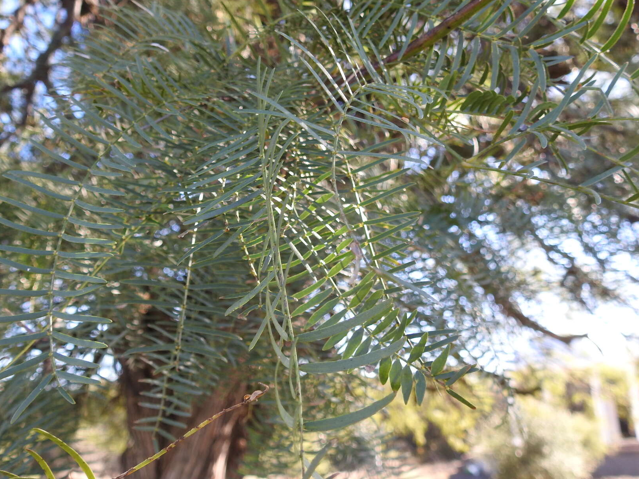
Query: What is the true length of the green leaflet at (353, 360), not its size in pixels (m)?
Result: 0.037m.
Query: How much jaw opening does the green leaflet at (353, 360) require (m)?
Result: 0.004m.
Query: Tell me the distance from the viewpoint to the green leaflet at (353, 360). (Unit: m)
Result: 0.231m.
